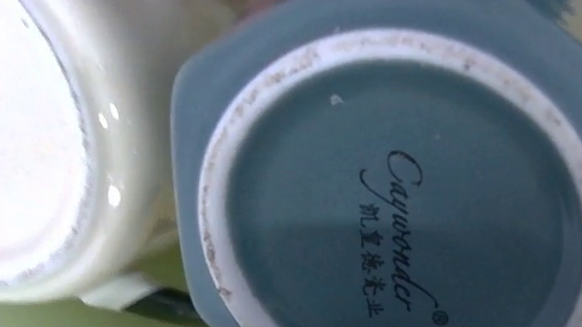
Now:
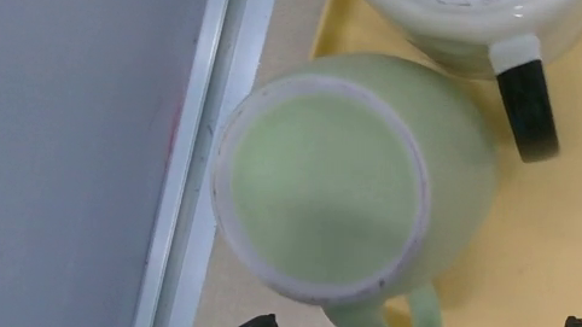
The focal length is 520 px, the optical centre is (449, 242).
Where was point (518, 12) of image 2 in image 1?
[68, 278]
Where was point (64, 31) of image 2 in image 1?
out of view
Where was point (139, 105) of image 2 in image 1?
out of view
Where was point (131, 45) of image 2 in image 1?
out of view
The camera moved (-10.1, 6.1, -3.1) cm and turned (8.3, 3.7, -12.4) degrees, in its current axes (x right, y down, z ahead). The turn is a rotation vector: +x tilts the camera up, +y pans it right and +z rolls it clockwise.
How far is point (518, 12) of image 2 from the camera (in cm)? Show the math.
Match in image 1: (68, 278)
Lens distortion: small
With the camera's turn undone = (68, 278) rotated by (-8.3, -3.7, 12.4) degrees = (3, 266)
Shift in x = 3 - 518 = -515 px
Pixels from centre = 3 - 449 = -446 px
Depth = (focal length × move right - pixels from centre × move ahead) / shift = (520 × (-10.1) - (-446) × (-3.1)) / (-515) = (-5252 - 1382.6) / (-515) = -6634.6 / (-515) = 12.9 cm
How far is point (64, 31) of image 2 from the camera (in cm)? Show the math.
Match in image 1: out of view, so can't triangulate
Depth ≈ 20.2 cm
